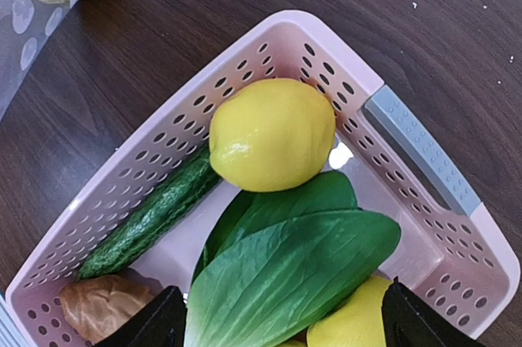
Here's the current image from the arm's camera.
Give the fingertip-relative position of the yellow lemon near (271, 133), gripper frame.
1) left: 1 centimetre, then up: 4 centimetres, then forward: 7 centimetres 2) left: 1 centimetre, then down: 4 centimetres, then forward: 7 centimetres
1) left: 1 centimetre, then up: 4 centimetres, then forward: 7 centimetres
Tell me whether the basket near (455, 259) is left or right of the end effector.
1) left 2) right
2) right
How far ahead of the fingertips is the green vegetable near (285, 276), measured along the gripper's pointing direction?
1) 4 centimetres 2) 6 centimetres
1) 4 centimetres
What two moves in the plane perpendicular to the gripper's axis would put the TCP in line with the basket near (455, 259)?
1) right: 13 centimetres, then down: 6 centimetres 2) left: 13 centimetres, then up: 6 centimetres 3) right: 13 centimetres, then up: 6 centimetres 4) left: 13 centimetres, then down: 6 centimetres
1) right: 13 centimetres, then down: 6 centimetres
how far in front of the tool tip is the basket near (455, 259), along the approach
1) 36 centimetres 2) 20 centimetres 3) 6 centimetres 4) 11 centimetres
3) 6 centimetres
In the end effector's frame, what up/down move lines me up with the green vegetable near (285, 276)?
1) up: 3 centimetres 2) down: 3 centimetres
2) down: 3 centimetres
